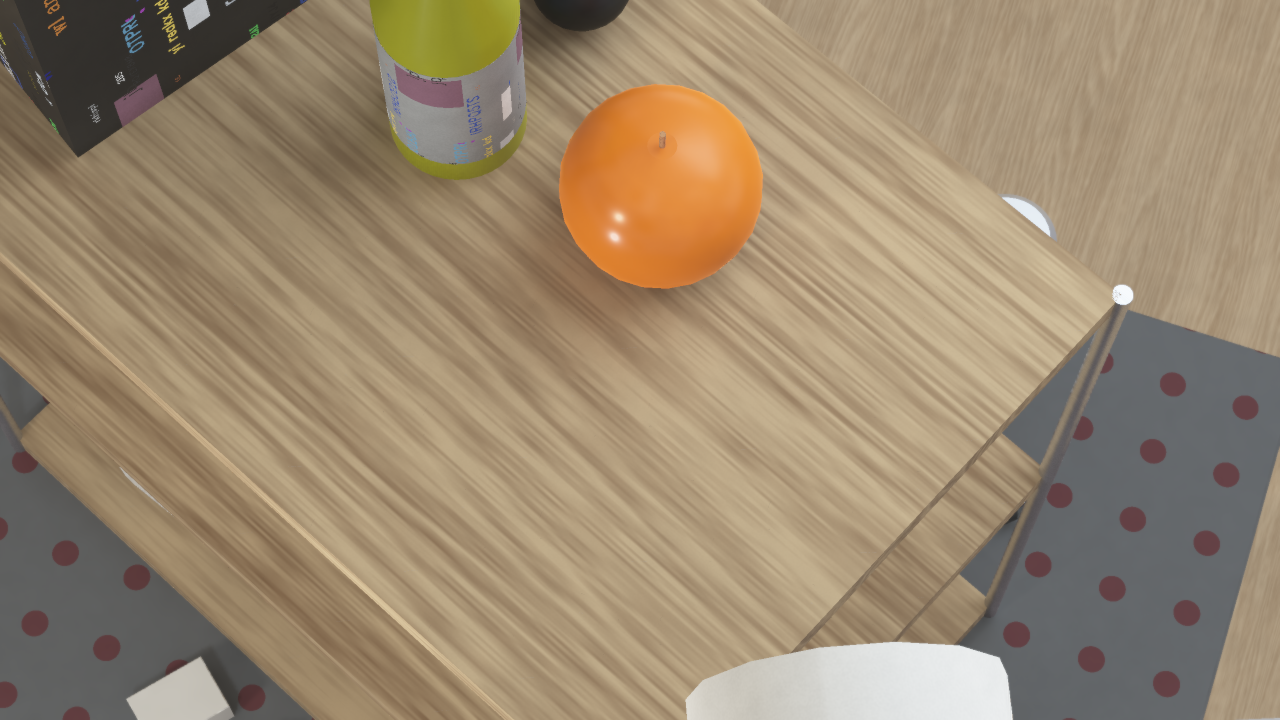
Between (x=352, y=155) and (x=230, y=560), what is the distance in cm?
25.1

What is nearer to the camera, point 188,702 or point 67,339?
point 67,339

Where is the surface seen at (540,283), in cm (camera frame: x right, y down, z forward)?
(-4.0, -3.1, 116.2)

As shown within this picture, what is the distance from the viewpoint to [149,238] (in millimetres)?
1168

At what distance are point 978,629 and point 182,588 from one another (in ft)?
1.42

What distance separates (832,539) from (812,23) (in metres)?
1.41

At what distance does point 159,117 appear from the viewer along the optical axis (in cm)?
118.8

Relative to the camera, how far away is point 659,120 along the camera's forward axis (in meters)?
1.11

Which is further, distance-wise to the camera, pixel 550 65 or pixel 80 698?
pixel 80 698

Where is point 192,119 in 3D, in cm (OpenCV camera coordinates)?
(-18.4, -9.9, 118.7)

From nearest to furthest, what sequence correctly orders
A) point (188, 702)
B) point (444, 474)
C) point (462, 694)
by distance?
point (444, 474) → point (462, 694) → point (188, 702)

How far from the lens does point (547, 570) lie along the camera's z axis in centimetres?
111.8

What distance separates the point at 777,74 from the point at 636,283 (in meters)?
0.12

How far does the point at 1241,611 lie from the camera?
2300mm

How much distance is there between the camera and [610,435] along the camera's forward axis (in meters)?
1.14

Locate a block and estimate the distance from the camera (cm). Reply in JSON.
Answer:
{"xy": [182, 696], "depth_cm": 153.7}

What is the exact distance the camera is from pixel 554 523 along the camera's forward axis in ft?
3.69

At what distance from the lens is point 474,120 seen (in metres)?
1.13
